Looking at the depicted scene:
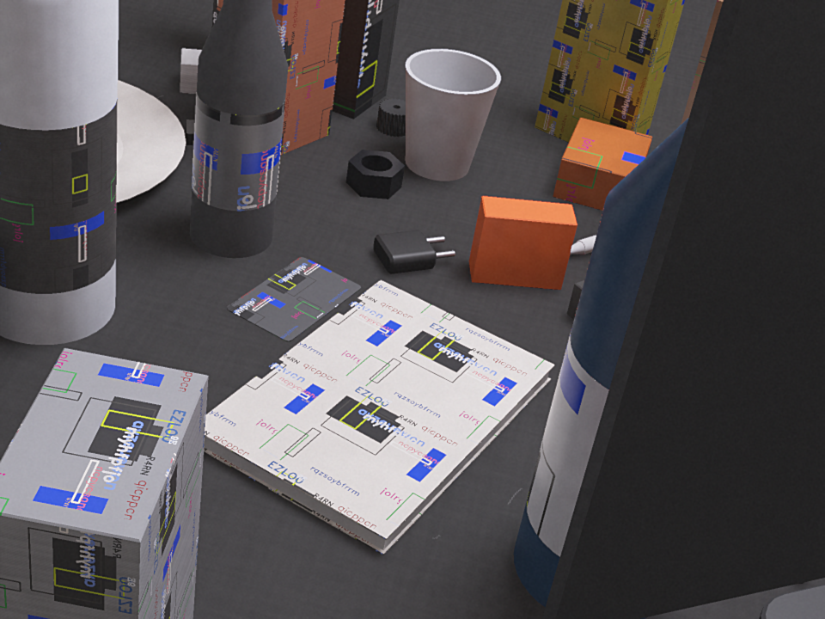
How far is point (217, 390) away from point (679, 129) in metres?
0.36

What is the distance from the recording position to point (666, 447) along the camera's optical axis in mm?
482

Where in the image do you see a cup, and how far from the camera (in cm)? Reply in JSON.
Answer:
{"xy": [444, 113], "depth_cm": 103.4}

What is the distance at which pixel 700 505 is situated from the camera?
0.51 meters

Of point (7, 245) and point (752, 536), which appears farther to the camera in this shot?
point (7, 245)

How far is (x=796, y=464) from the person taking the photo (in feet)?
1.70

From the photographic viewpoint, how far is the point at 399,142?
1.12m

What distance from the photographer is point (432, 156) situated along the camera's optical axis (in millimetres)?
1064

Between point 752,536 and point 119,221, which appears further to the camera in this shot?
point 119,221

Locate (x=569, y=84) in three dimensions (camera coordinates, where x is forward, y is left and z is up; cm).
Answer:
(113.6, -13.3, 19.1)

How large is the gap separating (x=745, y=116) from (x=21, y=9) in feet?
1.48

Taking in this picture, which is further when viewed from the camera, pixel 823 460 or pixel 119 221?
pixel 119 221

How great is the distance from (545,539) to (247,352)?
0.844 feet

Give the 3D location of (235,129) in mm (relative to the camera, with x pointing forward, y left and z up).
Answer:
(891, 118, 120)

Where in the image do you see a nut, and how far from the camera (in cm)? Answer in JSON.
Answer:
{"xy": [375, 174], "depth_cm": 103.4}

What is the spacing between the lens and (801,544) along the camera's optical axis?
555mm

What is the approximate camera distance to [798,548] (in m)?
0.56

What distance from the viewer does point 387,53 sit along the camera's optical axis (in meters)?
1.15

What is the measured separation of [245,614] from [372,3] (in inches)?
22.26
